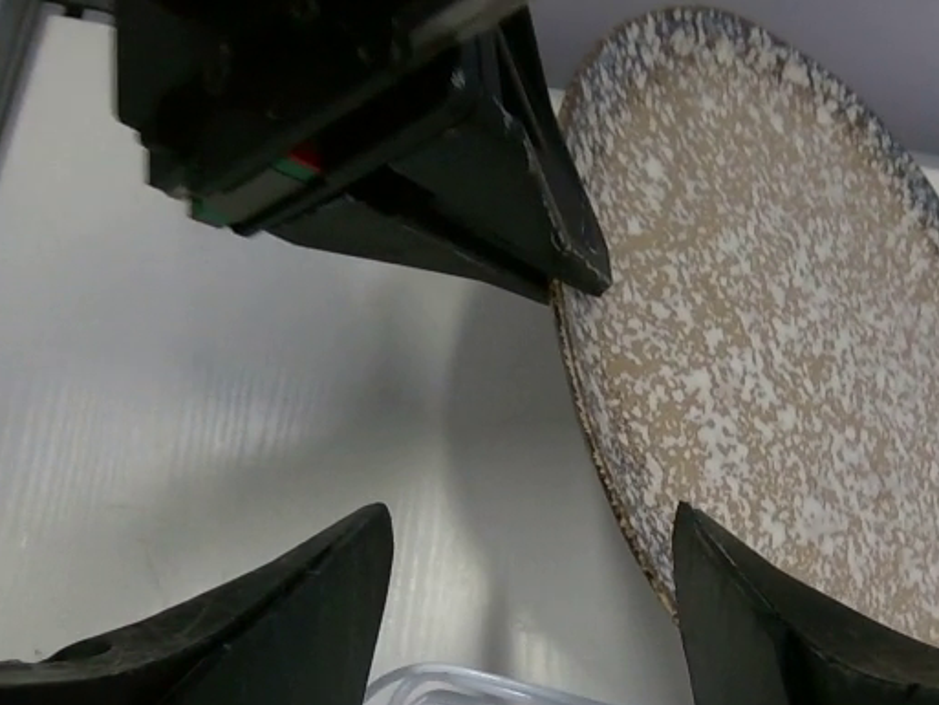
sideways offset the grey speckled plate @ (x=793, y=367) vs gripper
[centimeters] Should be 8.3 centimeters right.
